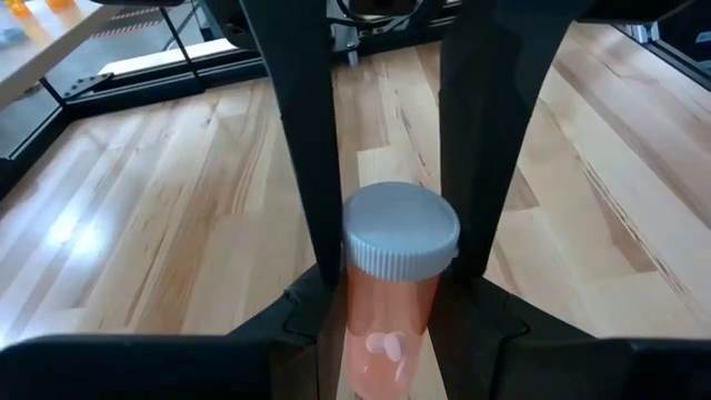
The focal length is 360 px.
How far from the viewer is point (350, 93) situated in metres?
0.422

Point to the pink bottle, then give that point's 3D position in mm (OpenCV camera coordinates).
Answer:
[391,300], at (8, 23, 83)

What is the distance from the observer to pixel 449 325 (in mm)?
81

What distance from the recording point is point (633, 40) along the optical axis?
39.2cm

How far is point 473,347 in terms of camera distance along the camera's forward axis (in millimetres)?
70

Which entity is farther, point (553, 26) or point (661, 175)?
point (661, 175)

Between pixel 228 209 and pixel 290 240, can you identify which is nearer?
pixel 290 240

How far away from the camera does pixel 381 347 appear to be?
0.094 metres

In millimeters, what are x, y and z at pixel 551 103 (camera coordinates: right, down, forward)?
(185, -94, 341)

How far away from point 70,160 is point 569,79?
577 millimetres

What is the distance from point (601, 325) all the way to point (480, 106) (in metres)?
0.184

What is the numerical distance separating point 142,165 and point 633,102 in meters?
0.497

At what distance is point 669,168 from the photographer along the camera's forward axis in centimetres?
26.3

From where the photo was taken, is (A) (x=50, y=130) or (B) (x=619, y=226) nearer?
(B) (x=619, y=226)

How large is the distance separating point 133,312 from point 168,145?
0.733 feet

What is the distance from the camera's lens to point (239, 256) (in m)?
0.281

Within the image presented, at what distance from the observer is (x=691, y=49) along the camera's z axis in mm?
483

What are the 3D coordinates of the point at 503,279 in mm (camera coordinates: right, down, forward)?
(92, 48, 227)
